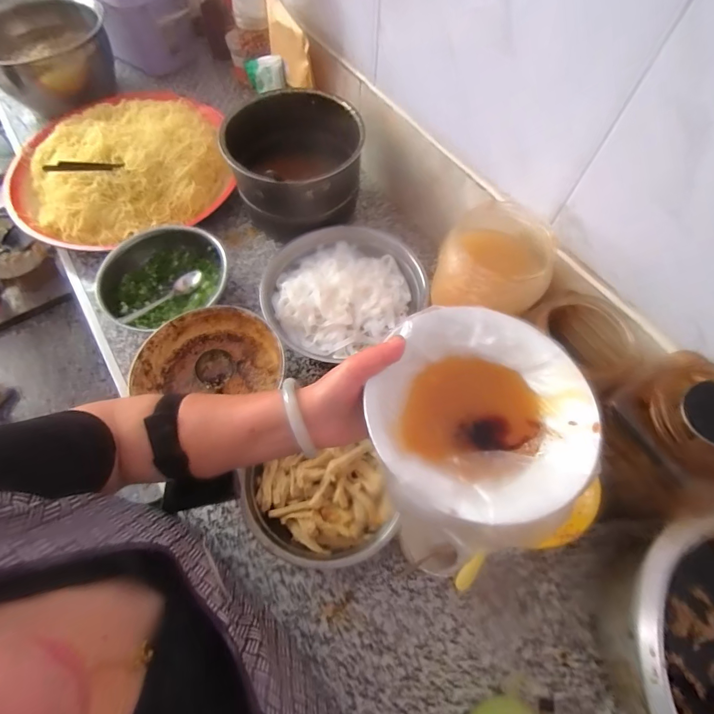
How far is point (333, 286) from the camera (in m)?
0.606
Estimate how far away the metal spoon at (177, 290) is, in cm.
63.7
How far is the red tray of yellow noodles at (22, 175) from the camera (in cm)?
74.6
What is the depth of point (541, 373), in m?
0.320
